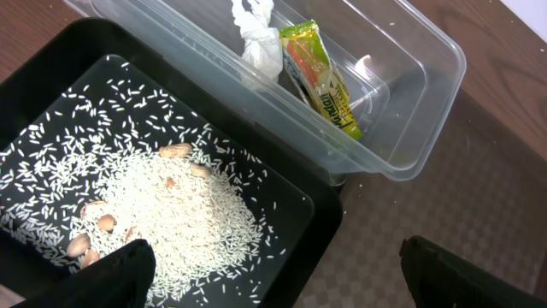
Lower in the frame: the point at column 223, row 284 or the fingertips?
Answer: The point at column 223, row 284.
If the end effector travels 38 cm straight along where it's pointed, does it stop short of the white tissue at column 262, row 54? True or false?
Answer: False.
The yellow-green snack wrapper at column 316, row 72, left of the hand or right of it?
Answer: Right.
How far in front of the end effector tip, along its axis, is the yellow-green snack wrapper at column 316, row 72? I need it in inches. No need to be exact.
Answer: 8 in.
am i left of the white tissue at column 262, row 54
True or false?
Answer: False.
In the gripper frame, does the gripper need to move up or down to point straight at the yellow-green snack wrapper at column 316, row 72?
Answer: Up.
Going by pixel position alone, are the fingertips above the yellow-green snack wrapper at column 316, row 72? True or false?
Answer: False.
